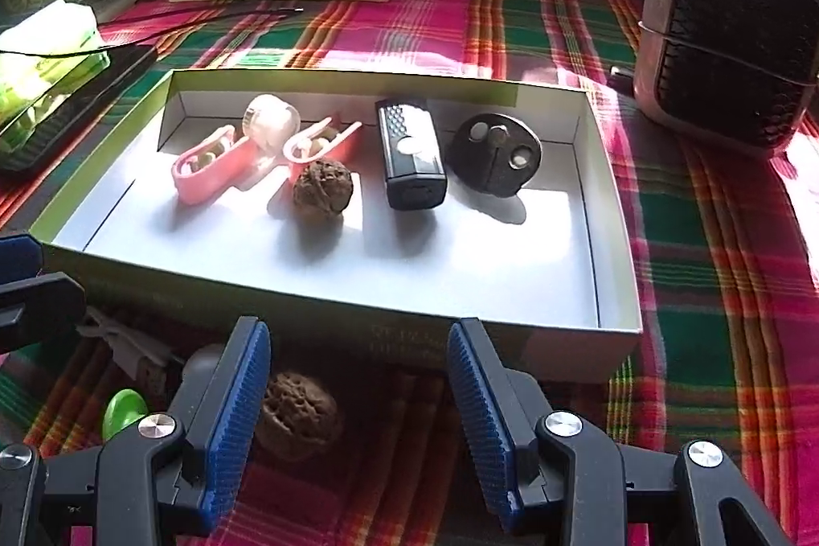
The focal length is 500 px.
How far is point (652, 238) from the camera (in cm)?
20.5
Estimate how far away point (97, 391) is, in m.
0.171
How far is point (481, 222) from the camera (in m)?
0.220
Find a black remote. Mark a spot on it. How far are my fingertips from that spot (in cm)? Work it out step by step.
Where the fingertips would meet: at (357, 342), depth ≈ 12.9 cm
Black remote: at (408, 140), depth ≈ 23.0 cm
Ahead = object depth - fingertip depth = 23.0 - 12.9 = 10.1 cm
Right of the fingertips ≈ 2.5 cm
Down from the fingertips ≈ -6.7 cm
Distance = √(ahead² + right² + down²) = √(10.1² + 2.5² + (-6.7)²) = 12.4 cm
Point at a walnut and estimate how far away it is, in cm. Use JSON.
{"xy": [301, 423], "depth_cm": 13.6}
